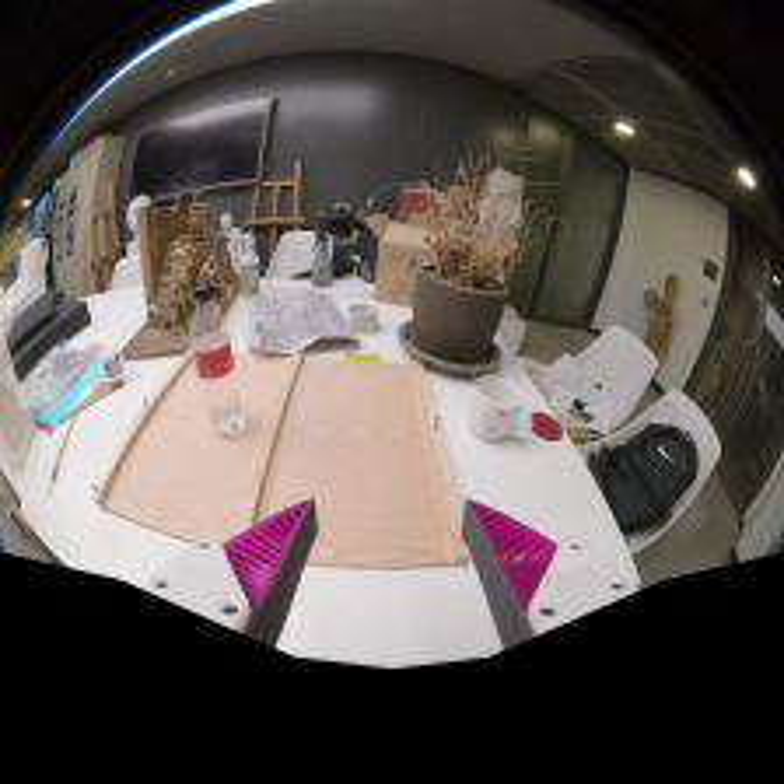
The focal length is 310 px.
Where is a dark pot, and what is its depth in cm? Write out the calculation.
Location: (449, 323)
Edge pixels: (415, 310), (493, 330)
Span in the image = √((493 - 415)² + (330 - 310)²) = 81 px
True span ≈ 18.0 cm
Depth = focal length · true span / span in the image = 310 · 18.0 / 81 = 68.9 cm
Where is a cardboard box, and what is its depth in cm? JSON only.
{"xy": [404, 246], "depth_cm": 88.0}
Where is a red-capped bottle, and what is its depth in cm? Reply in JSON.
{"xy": [211, 344], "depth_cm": 34.7}
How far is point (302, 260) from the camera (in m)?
1.77
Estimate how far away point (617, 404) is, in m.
1.11
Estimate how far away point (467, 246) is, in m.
0.60
